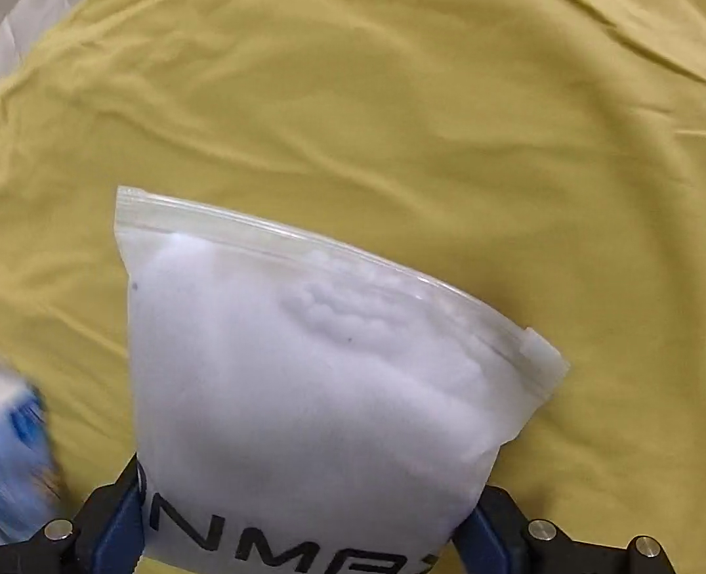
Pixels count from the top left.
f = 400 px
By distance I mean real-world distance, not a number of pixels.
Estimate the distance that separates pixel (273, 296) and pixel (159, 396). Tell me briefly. The distance of pixel (273, 296) from pixel (159, 396) is about 1.5 inches.
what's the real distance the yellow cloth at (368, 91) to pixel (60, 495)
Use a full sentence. Measured in 3D, the distance from the yellow cloth at (368, 91) to pixel (60, 495) is 9.5 inches.
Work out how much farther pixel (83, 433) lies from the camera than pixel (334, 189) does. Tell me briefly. The range offset of pixel (83, 433) beyond pixel (334, 189) is 1.2 inches.
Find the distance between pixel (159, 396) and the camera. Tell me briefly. Measured from the camera, pixel (159, 396) is 3.5 inches away.
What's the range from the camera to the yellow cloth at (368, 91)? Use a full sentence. Along the camera's viewing axis, the yellow cloth at (368, 91) is 4.6 inches out.
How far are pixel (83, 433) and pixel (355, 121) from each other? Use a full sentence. Measured point to point, pixel (83, 433) and pixel (355, 121) are 7.1 inches apart.
